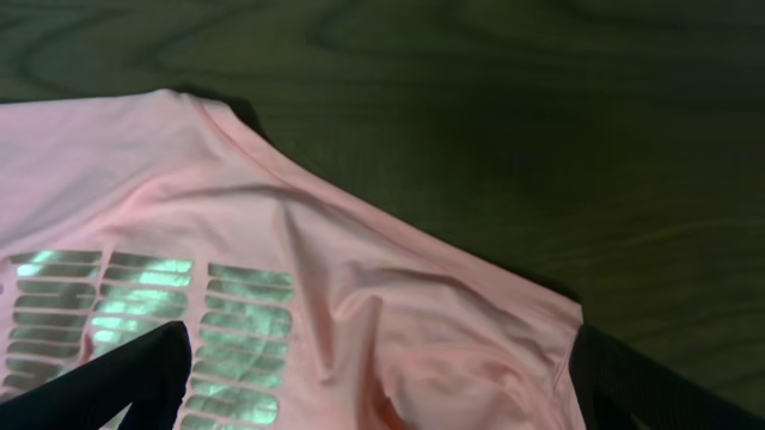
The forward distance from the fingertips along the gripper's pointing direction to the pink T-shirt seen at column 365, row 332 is 12.1 cm.
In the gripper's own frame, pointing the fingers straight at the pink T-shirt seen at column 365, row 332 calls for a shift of 1.0 cm left and 10.0 cm down.
